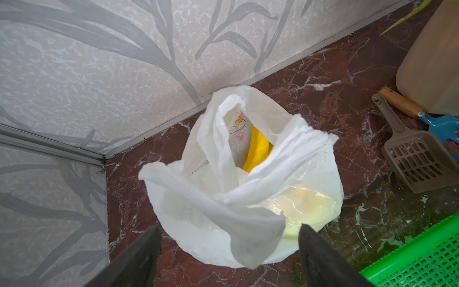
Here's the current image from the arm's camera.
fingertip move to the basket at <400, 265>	22.8 cm to the right; 14.3 cm down; 5.8 cm forward
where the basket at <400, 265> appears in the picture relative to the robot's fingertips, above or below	below
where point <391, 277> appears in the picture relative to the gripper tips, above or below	below
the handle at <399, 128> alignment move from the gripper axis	35.0 cm to the right; 3.5 cm down
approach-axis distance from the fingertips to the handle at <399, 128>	24.3 cm
